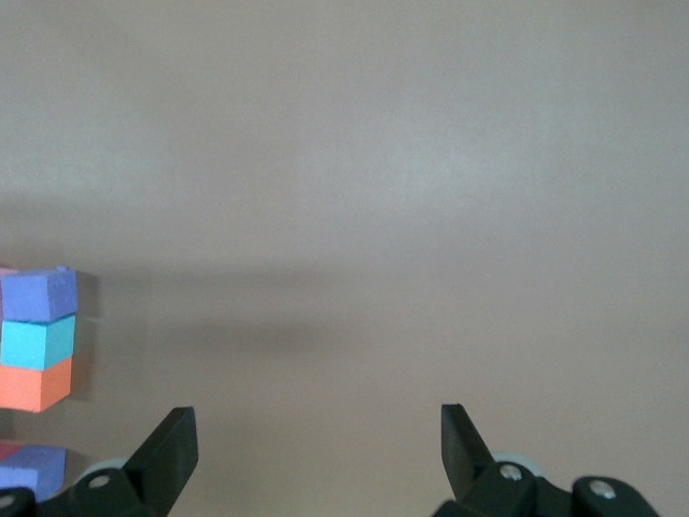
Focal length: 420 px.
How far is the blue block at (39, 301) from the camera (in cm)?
55.4
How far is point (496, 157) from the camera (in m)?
0.555
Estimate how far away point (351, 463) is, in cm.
61.5
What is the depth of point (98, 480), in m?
0.102
